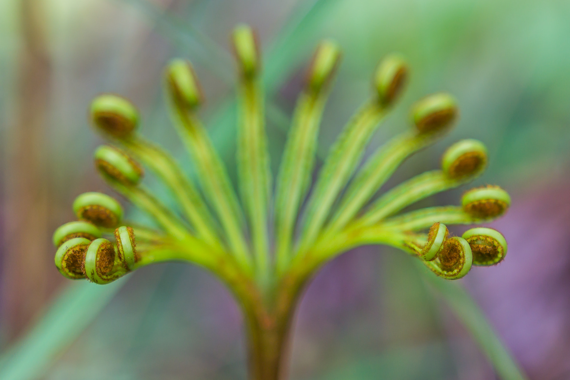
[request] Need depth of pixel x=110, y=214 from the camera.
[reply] approx. 9.9 centimeters
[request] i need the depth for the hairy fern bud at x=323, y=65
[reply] approx. 11.6 centimeters
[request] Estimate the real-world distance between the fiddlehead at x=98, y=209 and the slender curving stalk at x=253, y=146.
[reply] approx. 2.2 centimeters
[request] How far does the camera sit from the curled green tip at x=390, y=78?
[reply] approx. 11.3 centimeters
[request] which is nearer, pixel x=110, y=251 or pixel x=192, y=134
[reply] pixel x=110, y=251
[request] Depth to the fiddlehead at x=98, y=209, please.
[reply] approx. 9.9 centimeters
